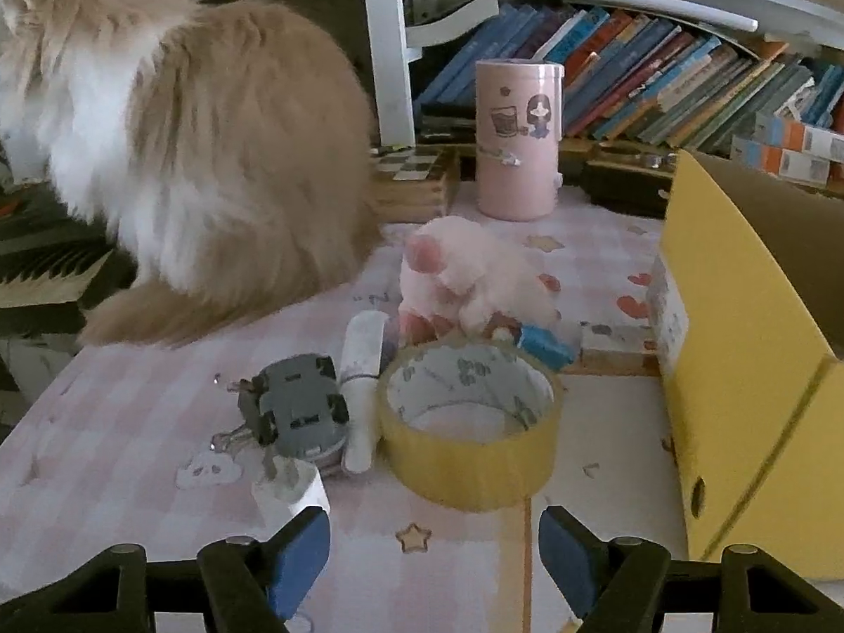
### In this photo, with respect to the yellow tape roll, does the cardboard box at (772, 297) appear left or right?
right

### Which direction, right or left, gets the yellow tape roll over to the furry tan animal?
left

### does moving the yellow tape roll to the cardboard box at (772, 297) mean bringing it closer to the camera or farther from the camera?
closer

### Quick check: is the yellow tape roll narrow enough for fingers that open to 20 centimetres?
yep

### Quick one: is the furry tan animal closer to the lens than the cardboard box at (772, 297), or farther?
farther

### Up or down: where is the furry tan animal in the image relative to the cardboard box at (772, 297)?
up

### As seen in the frame, should the cardboard box at (772, 297) be carried up or down to reach the yellow tape roll?
down

